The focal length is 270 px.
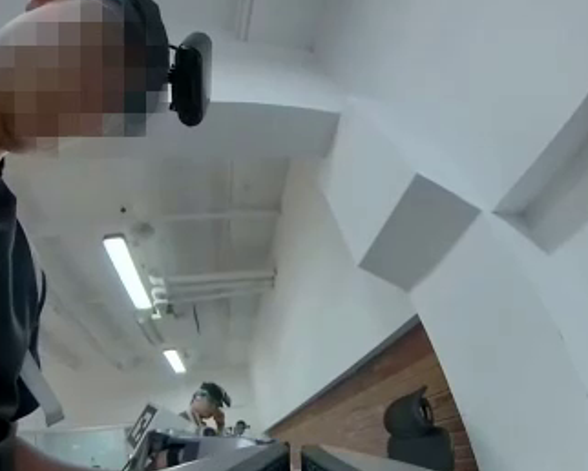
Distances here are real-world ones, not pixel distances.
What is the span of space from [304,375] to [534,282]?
79.85 inches

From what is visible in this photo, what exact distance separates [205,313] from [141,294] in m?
1.21

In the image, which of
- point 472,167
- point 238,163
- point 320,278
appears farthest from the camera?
point 238,163

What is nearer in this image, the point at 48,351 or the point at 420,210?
the point at 420,210

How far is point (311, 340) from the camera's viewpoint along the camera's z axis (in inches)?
77.35

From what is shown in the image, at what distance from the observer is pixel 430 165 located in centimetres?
74.7

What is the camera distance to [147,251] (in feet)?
8.82

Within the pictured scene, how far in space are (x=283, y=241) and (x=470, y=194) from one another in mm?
1946

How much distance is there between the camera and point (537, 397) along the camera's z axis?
0.44 meters

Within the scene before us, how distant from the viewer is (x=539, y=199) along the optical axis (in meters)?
0.64

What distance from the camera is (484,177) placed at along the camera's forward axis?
0.68 meters

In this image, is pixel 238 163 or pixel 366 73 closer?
pixel 366 73

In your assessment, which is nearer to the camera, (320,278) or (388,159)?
(388,159)

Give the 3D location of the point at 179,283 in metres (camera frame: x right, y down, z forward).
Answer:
(-1.102, 0.430, 2.529)

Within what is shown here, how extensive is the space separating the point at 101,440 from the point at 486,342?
6.20 meters

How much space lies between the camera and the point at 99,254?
2.75m

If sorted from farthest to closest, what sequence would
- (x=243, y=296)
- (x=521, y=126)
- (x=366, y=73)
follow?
(x=243, y=296) → (x=366, y=73) → (x=521, y=126)

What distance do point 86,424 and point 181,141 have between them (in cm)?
586.4

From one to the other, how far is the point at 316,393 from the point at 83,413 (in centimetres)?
516.8

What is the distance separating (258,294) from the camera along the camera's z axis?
11.740 feet

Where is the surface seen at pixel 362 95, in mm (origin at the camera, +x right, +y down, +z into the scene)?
(303, -647, 1245)

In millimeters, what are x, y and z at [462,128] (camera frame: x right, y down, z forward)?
(482, -334, 749)

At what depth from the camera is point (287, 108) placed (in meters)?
1.05
